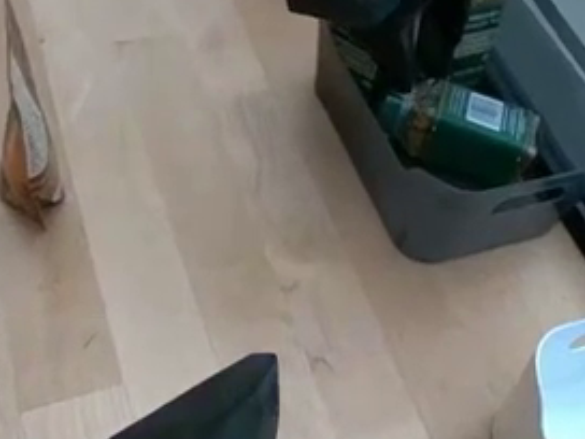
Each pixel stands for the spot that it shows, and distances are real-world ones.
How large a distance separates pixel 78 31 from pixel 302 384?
294 mm

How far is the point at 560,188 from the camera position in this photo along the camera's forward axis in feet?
1.310

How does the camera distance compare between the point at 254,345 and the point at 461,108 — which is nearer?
the point at 254,345

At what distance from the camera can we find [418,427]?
36.1 cm

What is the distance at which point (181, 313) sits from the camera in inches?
15.18

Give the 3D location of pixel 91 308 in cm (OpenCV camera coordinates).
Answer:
(-10.4, 4.8, 38.0)

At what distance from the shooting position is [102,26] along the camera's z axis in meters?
0.510

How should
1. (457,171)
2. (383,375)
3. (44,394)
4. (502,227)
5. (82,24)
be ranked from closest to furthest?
(44,394), (383,375), (502,227), (457,171), (82,24)

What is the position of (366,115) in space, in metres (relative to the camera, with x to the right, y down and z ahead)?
(0.046, -0.062, 0.421)

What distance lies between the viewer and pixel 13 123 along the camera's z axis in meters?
0.363

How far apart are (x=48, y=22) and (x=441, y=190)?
0.990 feet

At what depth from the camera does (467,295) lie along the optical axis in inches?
16.42

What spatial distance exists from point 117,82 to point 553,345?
324 mm

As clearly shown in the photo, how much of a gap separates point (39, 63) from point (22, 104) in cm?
13.6

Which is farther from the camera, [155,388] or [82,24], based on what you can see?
[82,24]

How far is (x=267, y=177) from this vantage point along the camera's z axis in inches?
17.72

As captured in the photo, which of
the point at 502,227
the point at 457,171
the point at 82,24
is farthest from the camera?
the point at 82,24

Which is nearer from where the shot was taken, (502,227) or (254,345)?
(254,345)

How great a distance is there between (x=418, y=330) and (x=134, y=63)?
26.3cm

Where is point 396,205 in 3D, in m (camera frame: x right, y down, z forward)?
(0.063, -0.008, 0.411)

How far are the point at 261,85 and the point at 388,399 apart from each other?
242 mm

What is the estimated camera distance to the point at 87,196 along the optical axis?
0.423 meters

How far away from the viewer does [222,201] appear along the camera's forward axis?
0.434 meters
